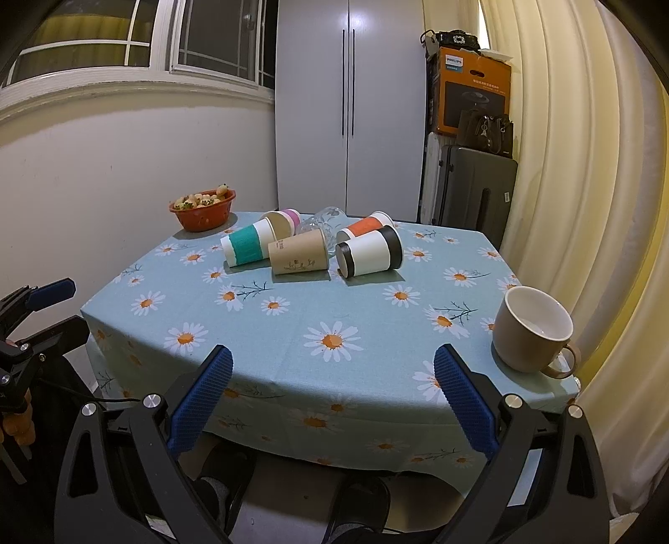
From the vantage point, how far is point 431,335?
0.293 meters

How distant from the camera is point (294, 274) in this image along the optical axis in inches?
16.31

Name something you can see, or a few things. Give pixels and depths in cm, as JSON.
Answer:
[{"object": "beige ceramic mug", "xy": [531, 334], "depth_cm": 19.3}, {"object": "teal-banded white cup", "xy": [245, 247], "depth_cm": 41.0}, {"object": "orange-banded cup", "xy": [362, 226], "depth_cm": 44.4}, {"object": "brown kraft cup", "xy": [298, 256], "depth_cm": 38.2}, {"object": "light-blue daisy-print tablecloth", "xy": [292, 317], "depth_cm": 32.4}, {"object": "pink-rimmed cup", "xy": [284, 220], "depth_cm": 46.4}]

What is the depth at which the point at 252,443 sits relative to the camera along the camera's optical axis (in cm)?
35.8

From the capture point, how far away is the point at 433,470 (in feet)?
0.953

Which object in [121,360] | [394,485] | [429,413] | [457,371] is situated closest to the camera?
[457,371]

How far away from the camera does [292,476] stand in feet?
1.507

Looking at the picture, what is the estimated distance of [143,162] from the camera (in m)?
0.638

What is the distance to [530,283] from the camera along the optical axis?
3.013 ft

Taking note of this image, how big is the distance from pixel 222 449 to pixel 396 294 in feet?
1.729

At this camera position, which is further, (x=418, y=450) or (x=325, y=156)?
(x=325, y=156)

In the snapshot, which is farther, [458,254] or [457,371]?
[458,254]

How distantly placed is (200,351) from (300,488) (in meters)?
0.432

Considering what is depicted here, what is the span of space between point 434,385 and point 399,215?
5.355ft

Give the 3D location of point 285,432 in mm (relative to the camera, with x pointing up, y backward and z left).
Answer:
(-206, -296, 61)

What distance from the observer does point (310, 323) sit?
0.316 meters

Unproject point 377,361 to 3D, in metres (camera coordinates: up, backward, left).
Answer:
(-0.089, -0.263, -0.050)

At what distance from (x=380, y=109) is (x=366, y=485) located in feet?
5.928
